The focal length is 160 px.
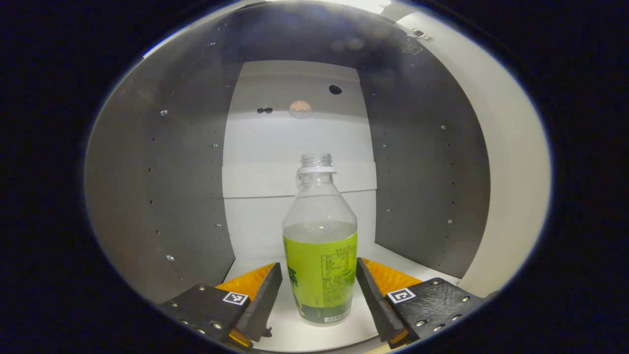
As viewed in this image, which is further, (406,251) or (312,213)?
(406,251)

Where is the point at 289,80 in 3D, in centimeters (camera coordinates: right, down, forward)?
(-7.2, -31.8, 36.5)

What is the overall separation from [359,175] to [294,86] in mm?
330

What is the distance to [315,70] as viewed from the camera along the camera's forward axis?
38.9 centimetres

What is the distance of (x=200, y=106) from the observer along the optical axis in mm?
175

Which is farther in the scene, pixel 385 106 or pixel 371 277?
pixel 385 106

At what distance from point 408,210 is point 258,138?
37.1 centimetres

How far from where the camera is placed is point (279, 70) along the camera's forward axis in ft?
1.182

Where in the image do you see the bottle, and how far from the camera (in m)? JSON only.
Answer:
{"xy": [320, 246], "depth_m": 0.102}

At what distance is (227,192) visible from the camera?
0.303m

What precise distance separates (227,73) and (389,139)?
0.424 meters

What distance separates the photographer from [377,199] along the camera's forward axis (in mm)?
386

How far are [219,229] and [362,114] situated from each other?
1.595 feet

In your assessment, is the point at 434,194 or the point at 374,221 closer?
the point at 434,194

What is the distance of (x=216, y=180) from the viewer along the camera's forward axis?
0.274m

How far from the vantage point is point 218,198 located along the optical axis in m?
0.277

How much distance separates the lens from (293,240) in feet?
0.358

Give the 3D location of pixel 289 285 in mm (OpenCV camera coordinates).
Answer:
(-46, 225, 227)

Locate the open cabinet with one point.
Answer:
(172, 172)
